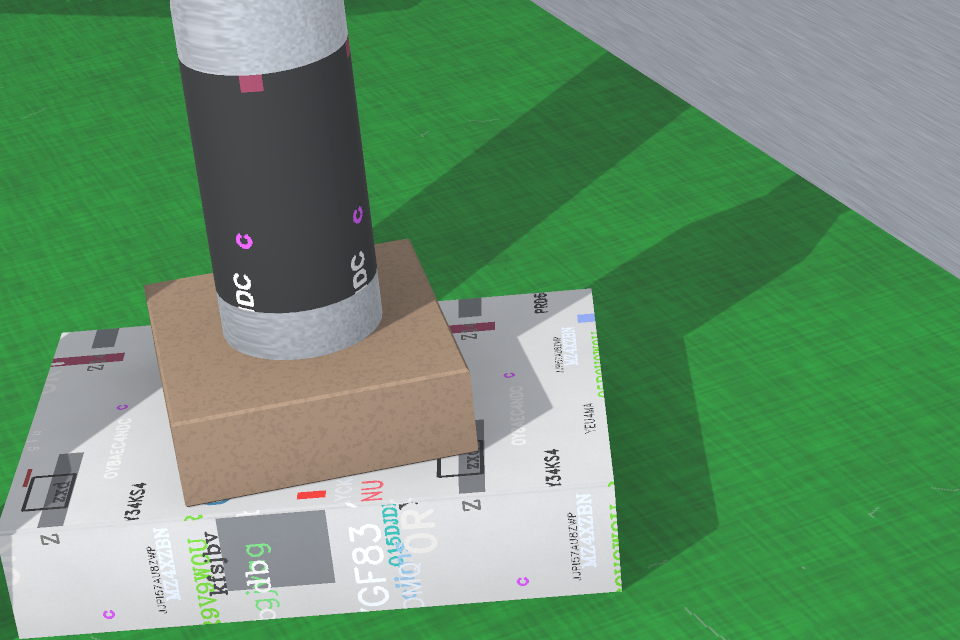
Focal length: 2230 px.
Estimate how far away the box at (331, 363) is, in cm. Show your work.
Actual size: about 8.3 cm
Endpoints: (164, 396), (455, 340)
Size in pixels = sqrt((455 - 164)^2 + (396 - 340)^2) = 296 px
Distance from the camera = focal length * actual size / size in pixels = 2230 * 8.3 / 296 = 62.5 cm
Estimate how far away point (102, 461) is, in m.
0.643
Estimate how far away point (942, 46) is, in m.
3.034
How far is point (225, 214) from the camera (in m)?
0.614
